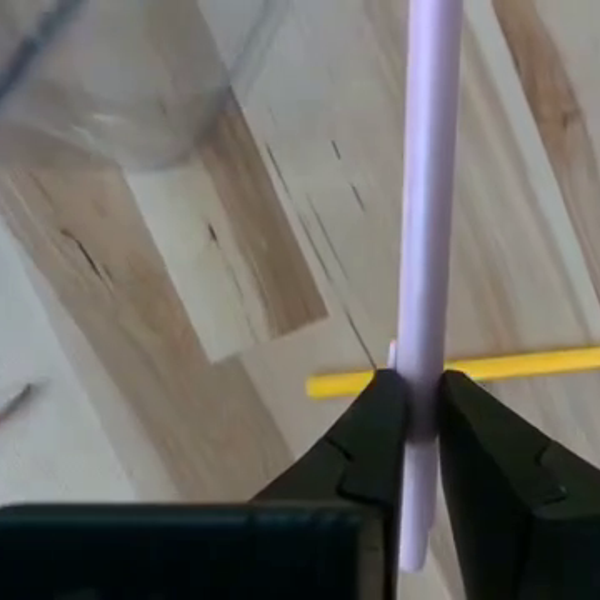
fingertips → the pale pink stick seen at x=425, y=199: 41mm
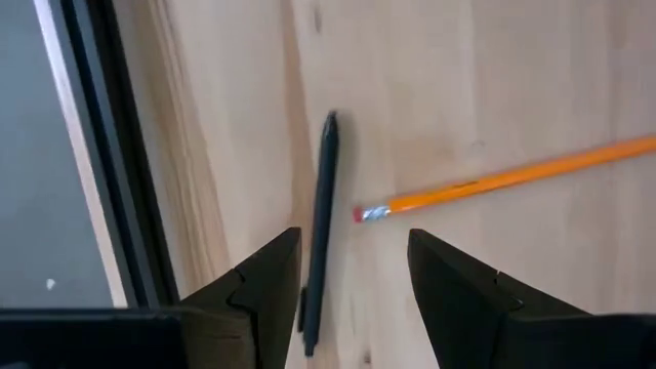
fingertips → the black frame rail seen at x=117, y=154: 151mm
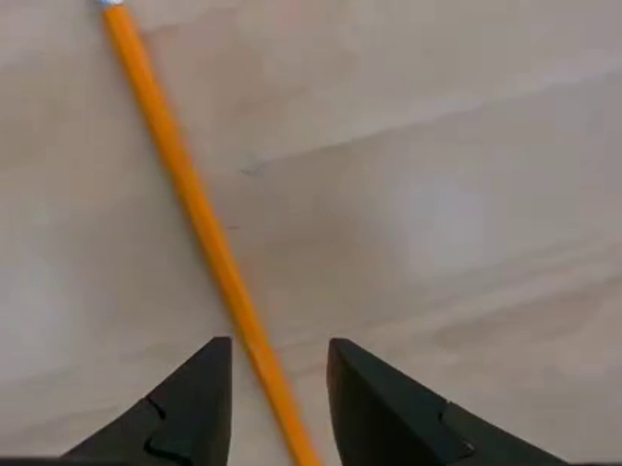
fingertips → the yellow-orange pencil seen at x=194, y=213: 61mm
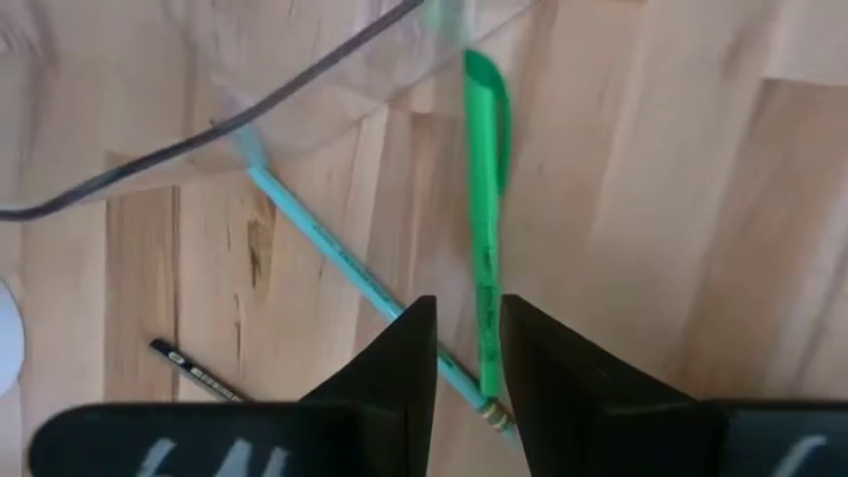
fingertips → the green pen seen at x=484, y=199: 69mm
